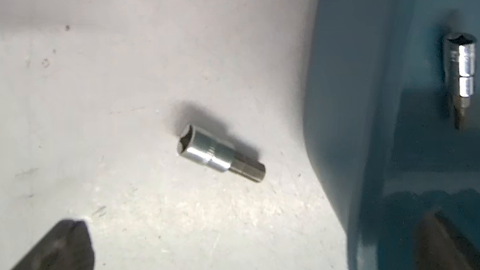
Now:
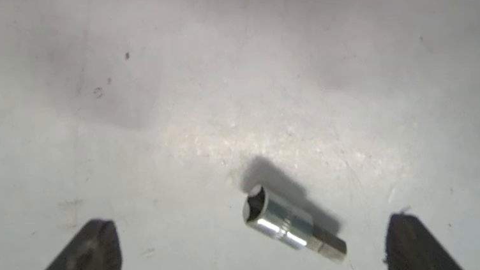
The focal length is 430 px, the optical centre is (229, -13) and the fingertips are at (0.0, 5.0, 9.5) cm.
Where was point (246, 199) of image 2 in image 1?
[178, 140]
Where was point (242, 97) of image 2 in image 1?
[165, 51]
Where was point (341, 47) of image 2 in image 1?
out of view
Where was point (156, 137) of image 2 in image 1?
[98, 97]
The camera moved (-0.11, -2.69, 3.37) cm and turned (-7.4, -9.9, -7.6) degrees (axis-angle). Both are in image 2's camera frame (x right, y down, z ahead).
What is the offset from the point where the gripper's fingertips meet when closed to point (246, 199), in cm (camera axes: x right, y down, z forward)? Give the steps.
In image 1: (178, 140)
Lens distortion: small
Corrected for the turn = (178, 140) rotated by (7.4, 9.9, 7.6) degrees = (238, 76)
Shift in y = 76 − 199 = -123 px
Pixels from centre = 76 − (-13) = 89 px
Depth = (focal length × move down − pixels from centre × move ahead) / shift = (430 × (-2.69) − 89 × 3.37) / (-123) = (-1156.7 − 299.93) / (-123) = -1456.63 / (-123) = 11.8 cm
Right of the camera ≈ 0.4 cm
Down from the camera ≈ 5.5 cm
Offset = (right, down, depth) − fingertips = (0.4, 5.5, 11.8) − (0.0, 5.0, 9.5) = (0.4, 0.5, 2.3) cm
If I closed now, would that point be between the fingertips? no
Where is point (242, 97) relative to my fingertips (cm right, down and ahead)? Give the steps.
In image 1: (165, 51)
Lens distortion: small
Corrected for the turn = (165, 51) rotated by (7.4, 9.9, 7.6) degrees = (236, -9)
Shift in y = -9 − 97 = -106 px
Pixels from centre = -9 − (-13) = 4 px
Depth = (focal length × move down − pixels from centre × move ahead) / shift = (430 × (-2.69) − 4 × 3.37) / (-106) = (-1156.7 − 13.48) / (-106) = -1170.18 / (-106) = 11.0 cm
Right of the camera ≈ 0.3 cm
Down from the camera ≈ 2.6 cm
Offset = (right, down, depth) − fingertips = (0.3, 2.6, 11.0) − (0.0, 5.0, 9.5) = (0.3, -2.4, 1.5) cm
If I closed now, would that point be between the fingertips? no
